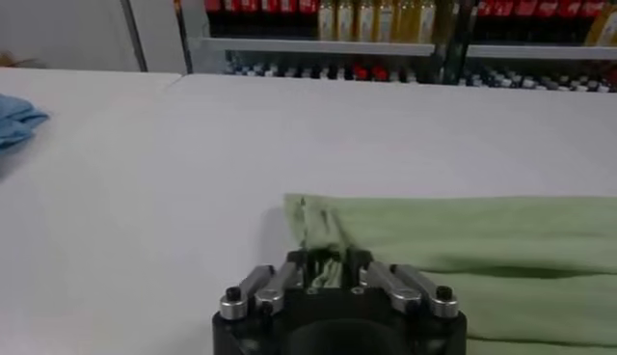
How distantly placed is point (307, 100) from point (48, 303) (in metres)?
0.400

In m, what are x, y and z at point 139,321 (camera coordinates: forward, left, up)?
(0.206, 0.111, -0.090)

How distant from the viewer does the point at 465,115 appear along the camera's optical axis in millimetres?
465

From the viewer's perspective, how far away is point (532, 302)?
208 mm

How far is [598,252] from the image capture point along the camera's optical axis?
242 millimetres

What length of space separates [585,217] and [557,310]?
0.121 meters

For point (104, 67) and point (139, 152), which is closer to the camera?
point (139, 152)

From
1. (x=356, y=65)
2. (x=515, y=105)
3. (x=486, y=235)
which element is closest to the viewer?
(x=486, y=235)

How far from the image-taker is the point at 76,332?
20.0cm

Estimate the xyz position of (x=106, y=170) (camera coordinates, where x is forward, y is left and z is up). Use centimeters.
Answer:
(34.7, 22.2, 1.4)

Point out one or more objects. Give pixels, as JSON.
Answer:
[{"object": "green fabric", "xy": [327, 274]}]

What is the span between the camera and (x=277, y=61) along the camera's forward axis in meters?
1.466

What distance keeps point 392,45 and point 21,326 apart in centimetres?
124.7

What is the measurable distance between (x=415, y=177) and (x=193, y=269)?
23.6 cm

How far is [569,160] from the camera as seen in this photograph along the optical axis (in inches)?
14.52

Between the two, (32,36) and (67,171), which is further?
(32,36)

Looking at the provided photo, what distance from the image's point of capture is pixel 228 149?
38.5 cm

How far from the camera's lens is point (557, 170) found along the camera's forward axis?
35.2cm
